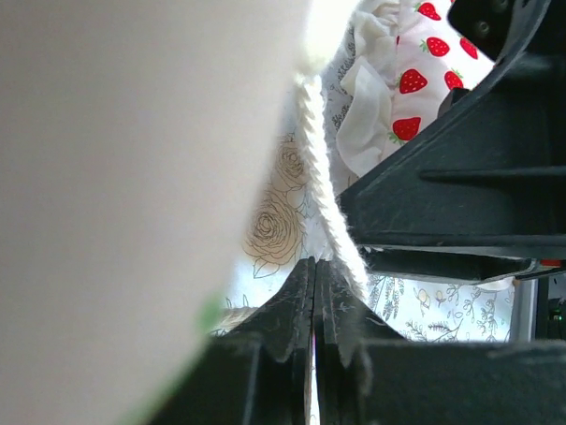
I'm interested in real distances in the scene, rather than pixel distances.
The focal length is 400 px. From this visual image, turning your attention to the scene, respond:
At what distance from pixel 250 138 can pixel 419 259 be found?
4.09 inches

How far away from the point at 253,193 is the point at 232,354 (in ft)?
0.57

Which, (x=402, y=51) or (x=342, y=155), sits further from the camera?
(x=402, y=51)

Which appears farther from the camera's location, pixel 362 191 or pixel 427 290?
pixel 427 290

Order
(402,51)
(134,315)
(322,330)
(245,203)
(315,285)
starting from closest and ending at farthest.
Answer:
(322,330) → (315,285) → (134,315) → (245,203) → (402,51)

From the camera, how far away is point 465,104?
0.410ft

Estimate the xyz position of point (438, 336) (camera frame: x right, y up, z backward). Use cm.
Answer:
(10.4, -8.3, -25.8)

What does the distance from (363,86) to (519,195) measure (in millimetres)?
122

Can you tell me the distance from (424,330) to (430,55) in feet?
0.58

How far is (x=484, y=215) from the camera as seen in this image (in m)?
0.12

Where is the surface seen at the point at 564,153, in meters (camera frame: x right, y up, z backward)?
(0.088, 0.018, -0.117)

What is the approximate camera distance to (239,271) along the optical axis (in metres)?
0.18

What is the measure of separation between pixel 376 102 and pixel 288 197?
7.6 centimetres

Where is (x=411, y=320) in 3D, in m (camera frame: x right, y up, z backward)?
(0.081, -0.068, -0.246)

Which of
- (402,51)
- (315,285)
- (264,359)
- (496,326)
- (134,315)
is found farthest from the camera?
(496,326)

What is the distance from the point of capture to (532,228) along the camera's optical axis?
0.12 m

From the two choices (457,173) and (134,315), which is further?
(134,315)

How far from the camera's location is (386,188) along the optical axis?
0.12 m

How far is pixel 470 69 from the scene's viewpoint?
0.848 ft

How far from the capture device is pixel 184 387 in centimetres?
3.2

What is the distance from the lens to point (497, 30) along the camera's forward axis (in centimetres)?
18.7

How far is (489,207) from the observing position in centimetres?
12.0

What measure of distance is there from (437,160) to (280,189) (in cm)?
10.1
